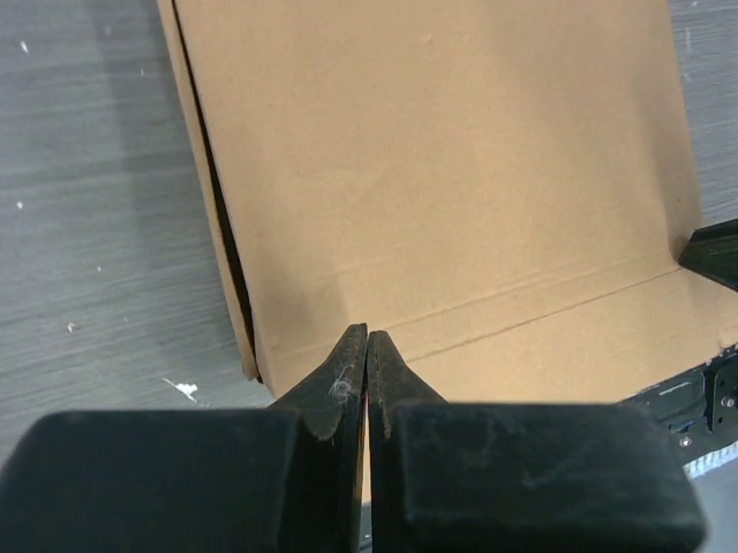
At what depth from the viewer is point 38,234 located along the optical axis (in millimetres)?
223

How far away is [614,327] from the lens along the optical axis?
23.0 centimetres

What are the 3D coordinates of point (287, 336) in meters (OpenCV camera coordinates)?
(-0.033, 0.024, 0.184)

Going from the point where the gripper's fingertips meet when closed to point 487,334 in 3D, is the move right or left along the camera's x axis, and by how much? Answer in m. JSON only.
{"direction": "right", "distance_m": 0.056}

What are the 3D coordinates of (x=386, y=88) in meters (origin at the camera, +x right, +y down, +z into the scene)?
(0.007, -0.083, 0.195)

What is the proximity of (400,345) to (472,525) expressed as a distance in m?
0.17

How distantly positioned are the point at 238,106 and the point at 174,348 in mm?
146

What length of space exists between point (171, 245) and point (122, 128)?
0.208ft

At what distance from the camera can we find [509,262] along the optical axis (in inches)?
8.26

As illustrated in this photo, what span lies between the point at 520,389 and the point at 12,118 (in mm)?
271

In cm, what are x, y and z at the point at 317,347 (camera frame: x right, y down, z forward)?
(-2.1, 2.8, 18.7)

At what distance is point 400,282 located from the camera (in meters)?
0.20

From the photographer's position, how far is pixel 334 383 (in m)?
0.09

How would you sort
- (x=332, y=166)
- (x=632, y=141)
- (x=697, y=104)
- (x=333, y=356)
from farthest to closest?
1. (x=697, y=104)
2. (x=632, y=141)
3. (x=332, y=166)
4. (x=333, y=356)

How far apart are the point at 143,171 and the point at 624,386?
0.27 m

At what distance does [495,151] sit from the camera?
209 mm

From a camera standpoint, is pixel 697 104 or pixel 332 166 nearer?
pixel 332 166

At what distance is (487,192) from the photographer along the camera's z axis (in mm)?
207

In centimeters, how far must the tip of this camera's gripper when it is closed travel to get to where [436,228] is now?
7.1

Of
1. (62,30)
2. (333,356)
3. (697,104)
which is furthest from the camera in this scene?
(697,104)

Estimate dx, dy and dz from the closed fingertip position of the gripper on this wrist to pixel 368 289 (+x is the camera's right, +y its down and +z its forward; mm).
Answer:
(2, -12, 42)

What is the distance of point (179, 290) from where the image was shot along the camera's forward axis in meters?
0.25

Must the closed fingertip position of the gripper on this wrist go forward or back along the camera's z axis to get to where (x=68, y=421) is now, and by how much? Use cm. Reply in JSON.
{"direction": "back", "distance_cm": 11.5}

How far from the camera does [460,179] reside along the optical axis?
20.3 centimetres

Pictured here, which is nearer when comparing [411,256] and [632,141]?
[411,256]

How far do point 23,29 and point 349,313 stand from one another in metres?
0.20
